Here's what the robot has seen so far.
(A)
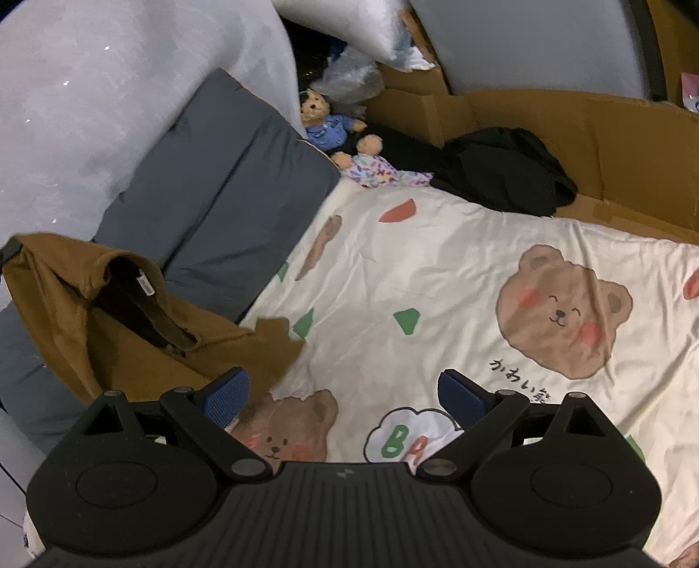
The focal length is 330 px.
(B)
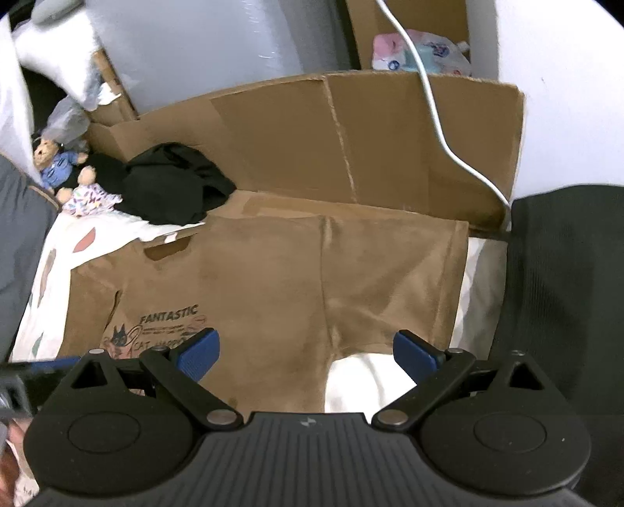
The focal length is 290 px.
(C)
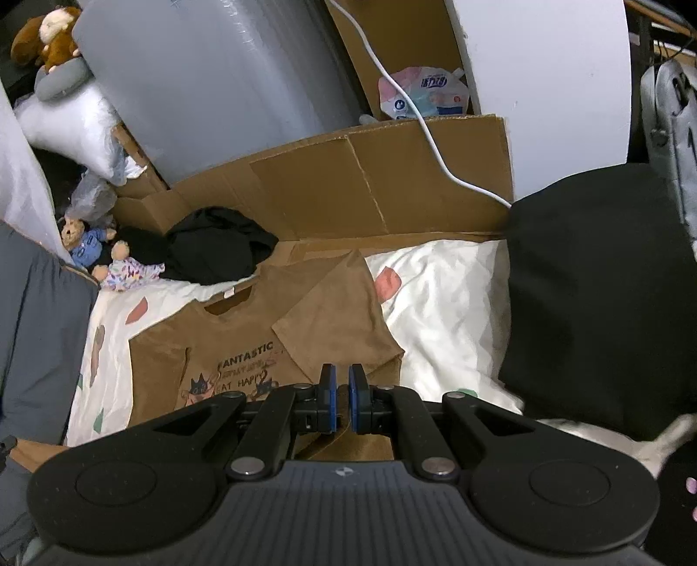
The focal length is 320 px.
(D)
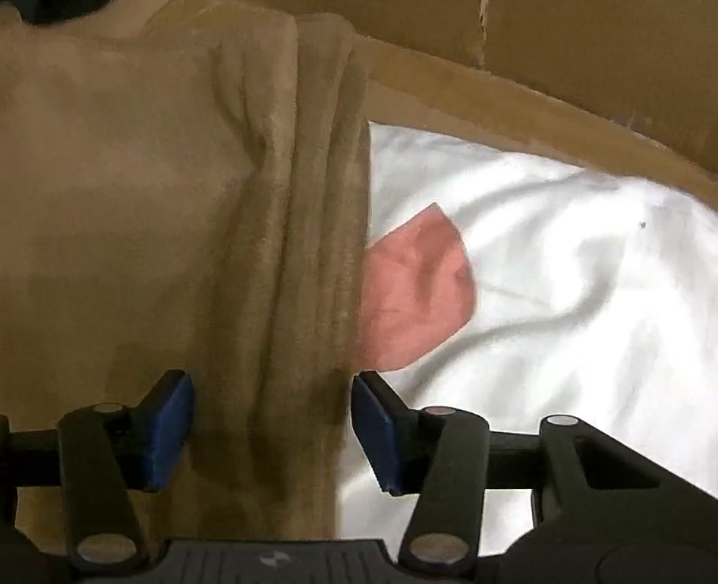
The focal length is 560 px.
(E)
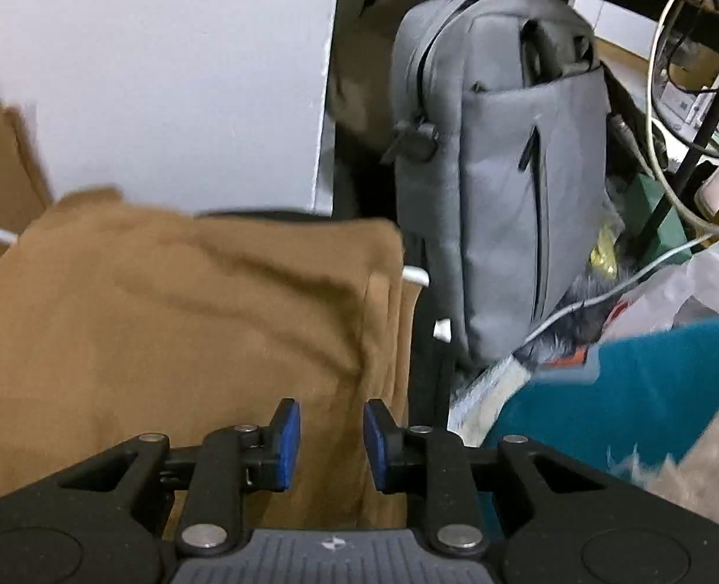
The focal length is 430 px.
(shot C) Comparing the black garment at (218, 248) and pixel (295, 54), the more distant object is the black garment at (218, 248).
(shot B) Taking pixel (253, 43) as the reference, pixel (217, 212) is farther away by 0.201 m.
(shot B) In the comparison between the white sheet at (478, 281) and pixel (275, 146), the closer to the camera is the white sheet at (478, 281).
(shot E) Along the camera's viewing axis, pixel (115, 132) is 0.231 m out.
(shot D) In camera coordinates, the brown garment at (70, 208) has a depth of 0.223 m.
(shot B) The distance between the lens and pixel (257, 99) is 0.373 m.
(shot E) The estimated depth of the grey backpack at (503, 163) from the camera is 0.266 m.
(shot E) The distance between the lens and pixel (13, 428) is 0.153 m.
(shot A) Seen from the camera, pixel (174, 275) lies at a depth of 0.626 m.
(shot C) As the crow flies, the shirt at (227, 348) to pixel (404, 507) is 0.560 m.
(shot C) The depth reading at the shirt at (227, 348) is 0.553 m.
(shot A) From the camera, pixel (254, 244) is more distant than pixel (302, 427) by 0.218 m.
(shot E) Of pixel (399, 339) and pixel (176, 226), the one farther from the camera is pixel (176, 226).
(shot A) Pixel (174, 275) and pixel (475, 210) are 0.646 m apart.
